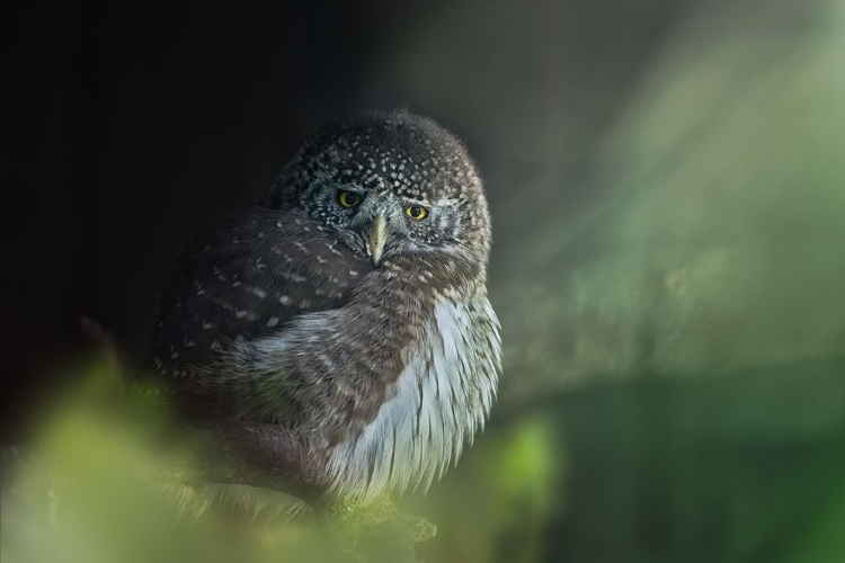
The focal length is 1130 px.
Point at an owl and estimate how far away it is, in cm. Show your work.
Position in the image: (346, 306)
Edge pixels: (285, 428), (437, 124)
Size in pixels = √((437 - 285)² + (428 - 124)²) = 340 px
True size ≈ 10.2 cm
Distance = focal length · true size / size in pixels = 1130 · 10.2 / 340 = 33.9 cm
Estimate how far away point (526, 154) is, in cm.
38.4
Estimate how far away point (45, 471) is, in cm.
30.3
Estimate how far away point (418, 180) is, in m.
0.35
